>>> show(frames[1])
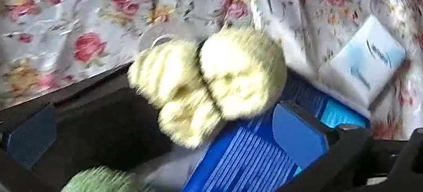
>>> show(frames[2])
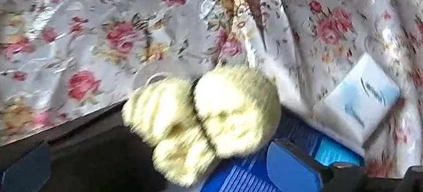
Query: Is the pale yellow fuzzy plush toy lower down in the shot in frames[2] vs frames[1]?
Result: yes
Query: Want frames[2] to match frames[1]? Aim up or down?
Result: down
